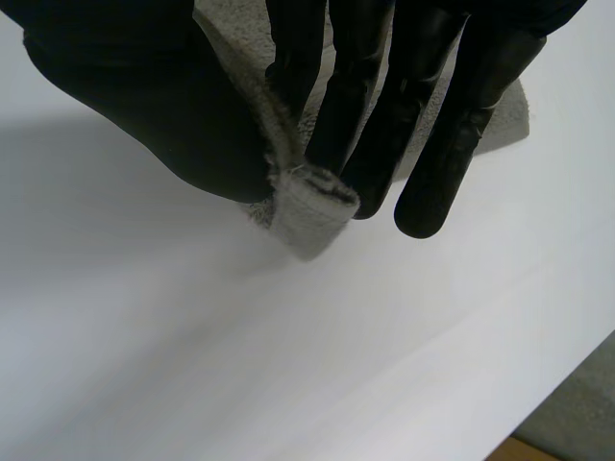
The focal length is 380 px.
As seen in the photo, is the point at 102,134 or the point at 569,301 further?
the point at 569,301

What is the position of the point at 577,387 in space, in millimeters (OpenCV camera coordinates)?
(595, 350, 817)

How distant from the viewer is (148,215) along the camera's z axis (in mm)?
195

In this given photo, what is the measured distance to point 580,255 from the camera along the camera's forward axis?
40.6 cm

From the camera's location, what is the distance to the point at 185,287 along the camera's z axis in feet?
0.669

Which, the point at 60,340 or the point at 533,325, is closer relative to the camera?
the point at 60,340

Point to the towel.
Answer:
[308, 206]

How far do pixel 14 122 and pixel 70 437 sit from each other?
15.5 cm

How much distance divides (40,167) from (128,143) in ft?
0.131

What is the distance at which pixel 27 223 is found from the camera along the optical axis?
17.2cm

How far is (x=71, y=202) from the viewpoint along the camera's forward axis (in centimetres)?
17.9

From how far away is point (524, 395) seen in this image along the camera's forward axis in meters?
0.358

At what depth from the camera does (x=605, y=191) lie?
0.434 metres

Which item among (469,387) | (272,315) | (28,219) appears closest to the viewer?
(28,219)

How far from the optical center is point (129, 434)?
198 mm

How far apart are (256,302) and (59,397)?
0.107 m

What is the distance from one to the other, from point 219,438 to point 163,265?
10.6 centimetres

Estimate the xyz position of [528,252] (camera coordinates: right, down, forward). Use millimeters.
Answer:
(213, 24, 357)
